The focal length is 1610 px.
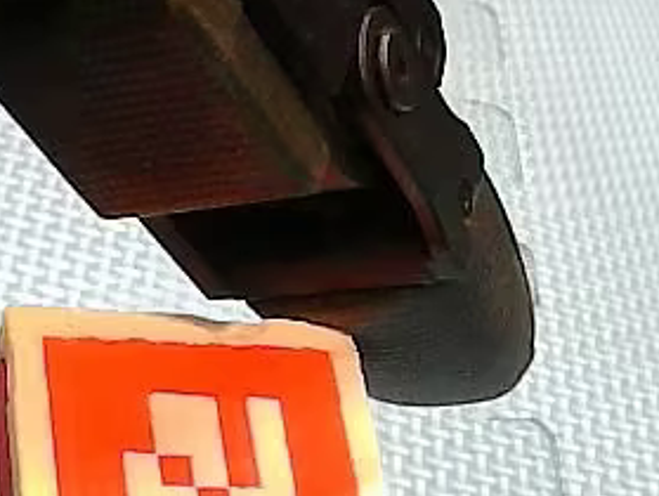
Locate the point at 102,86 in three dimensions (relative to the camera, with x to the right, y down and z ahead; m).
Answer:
(-0.017, -0.012, 0.119)

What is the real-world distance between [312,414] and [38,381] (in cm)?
2.4

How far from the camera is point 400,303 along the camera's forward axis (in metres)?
0.143

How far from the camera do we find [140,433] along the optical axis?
0.133 meters

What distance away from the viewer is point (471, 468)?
0.263 meters

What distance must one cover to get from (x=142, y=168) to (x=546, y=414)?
6.63 inches

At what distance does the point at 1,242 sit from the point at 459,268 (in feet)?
0.455

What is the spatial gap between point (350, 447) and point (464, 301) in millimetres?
16

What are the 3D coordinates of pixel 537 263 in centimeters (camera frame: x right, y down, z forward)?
(4.2, 0.3, 32.1)

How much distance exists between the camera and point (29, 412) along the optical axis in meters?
0.131

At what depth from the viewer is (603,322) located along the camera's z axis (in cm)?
31.4

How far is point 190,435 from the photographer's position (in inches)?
5.31

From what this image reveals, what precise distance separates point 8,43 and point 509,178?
23.5 centimetres

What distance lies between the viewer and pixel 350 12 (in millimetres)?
122

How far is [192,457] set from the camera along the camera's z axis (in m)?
0.134

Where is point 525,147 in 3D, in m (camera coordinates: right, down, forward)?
(0.044, -0.023, 0.357)

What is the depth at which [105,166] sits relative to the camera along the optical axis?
0.419 ft
